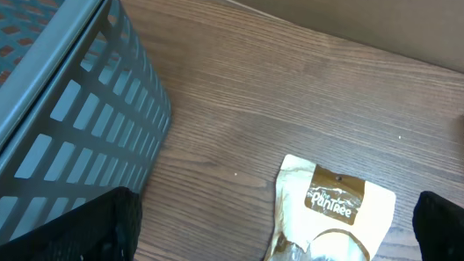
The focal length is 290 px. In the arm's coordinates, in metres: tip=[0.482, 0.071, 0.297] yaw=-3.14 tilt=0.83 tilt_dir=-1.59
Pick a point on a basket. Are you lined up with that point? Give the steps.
Basket: pixel (81, 102)
Going straight down, the gripper lands at: (265, 213)
Offset right in the image ≈ -0.124 m
Offset up in the image ≈ 0.063 m
Image right, in the arm's axes = (cos(yaw), sin(yaw)) = (cos(-3.14), sin(-3.14)) = (-1.000, -0.002)
Image up, in the arm's axes = (-sin(yaw), cos(yaw)) = (0.002, -1.000)
Move = offset right × image right + offset up × image up = -0.124 × (-1.000, -0.002) + 0.063 × (0.002, -1.000) = (0.124, -0.063) m
New position = tip + move = (0.482, 0.071) + (0.124, -0.063) = (0.606, 0.008) m
Length of the move = √(0.124² + (-0.063)²) = 0.139 m
Lined up (within 0.02 m)? 0.139 ≥ 0.02, so no
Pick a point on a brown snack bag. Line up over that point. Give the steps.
Brown snack bag: pixel (335, 208)
Going straight down, the gripper lands at: (265, 213)
Offset right in the image ≈ 0.087 m
Offset up in the image ≈ 0.006 m
Image right, in the arm's axes = (cos(yaw), sin(yaw)) = (cos(-3.14), sin(-3.14)) = (-1.000, -0.002)
Image up, in the arm's axes = (-sin(yaw), cos(yaw)) = (0.002, -1.000)
Move = offset right × image right + offset up × image up = 0.087 × (-1.000, -0.002) + 0.006 × (0.002, -1.000) = (-0.087, -0.006) m
New position = tip + move = (0.482, 0.071) + (-0.087, -0.006) = (0.395, 0.065) m
Length of the move = √((-0.087)² + (-0.006)²) = 0.087 m
Lined up already (within 0.02 m)? 0.087 ≥ 0.02, so no
